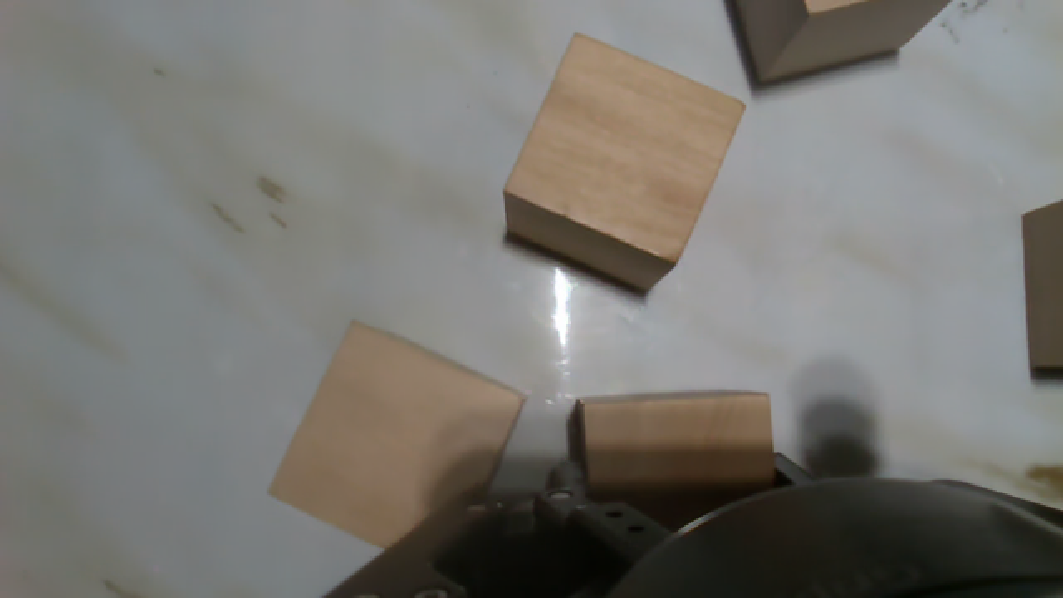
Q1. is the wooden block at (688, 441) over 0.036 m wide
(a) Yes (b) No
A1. (b)

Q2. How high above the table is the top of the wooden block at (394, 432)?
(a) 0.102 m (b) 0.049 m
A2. (b)

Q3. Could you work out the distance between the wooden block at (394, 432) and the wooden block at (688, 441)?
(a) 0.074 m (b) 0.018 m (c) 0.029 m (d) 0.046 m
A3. (a)

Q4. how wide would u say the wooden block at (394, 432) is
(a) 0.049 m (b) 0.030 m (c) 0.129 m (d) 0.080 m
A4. (a)

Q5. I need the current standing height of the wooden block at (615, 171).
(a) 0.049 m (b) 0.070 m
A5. (a)

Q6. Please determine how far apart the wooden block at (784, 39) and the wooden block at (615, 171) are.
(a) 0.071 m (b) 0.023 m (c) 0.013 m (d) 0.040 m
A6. (a)

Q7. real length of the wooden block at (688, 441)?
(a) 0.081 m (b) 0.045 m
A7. (b)

